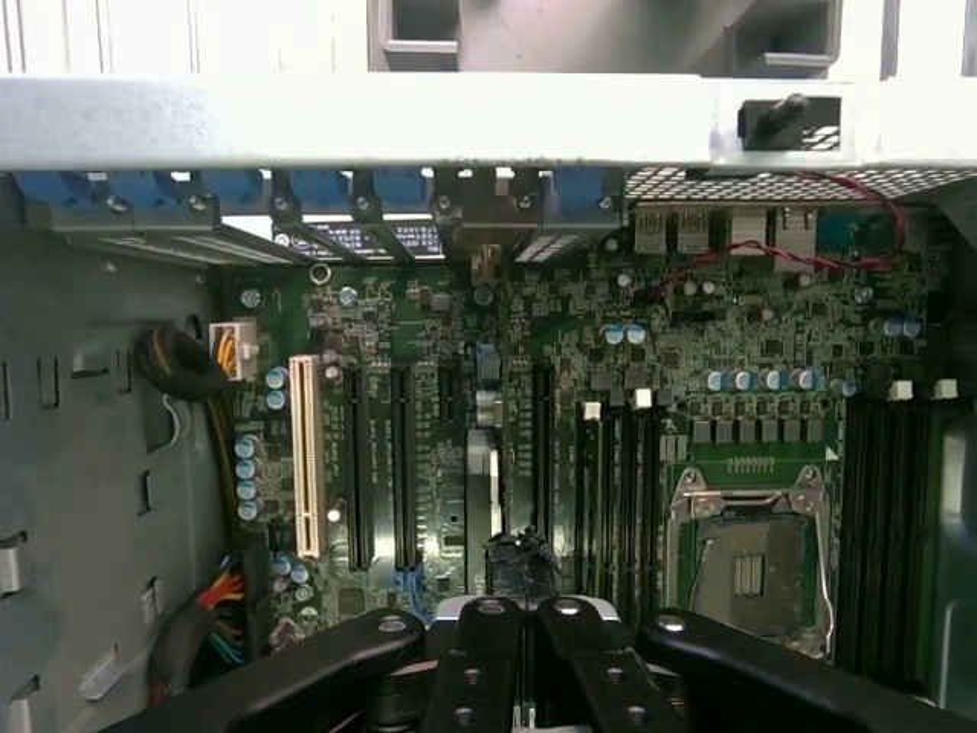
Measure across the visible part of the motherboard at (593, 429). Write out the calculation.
True size ≈ 27.5 cm
Edges: (236, 423), (848, 434)
Size in pixels = √((848 − 236)² + (434 − 423)²) = 612 px
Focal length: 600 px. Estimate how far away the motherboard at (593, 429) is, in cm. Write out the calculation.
Distance = focal length × true size / size in pixels = 600 × 27.5 / 612 = 27.0 cm
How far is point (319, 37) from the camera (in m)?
0.272
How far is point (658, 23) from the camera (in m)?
0.269
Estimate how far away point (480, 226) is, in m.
0.154
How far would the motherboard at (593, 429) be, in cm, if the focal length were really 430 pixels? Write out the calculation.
Distance = focal length × true size / size in pixels = 430 × 27.5 / 612 = 19.3 cm
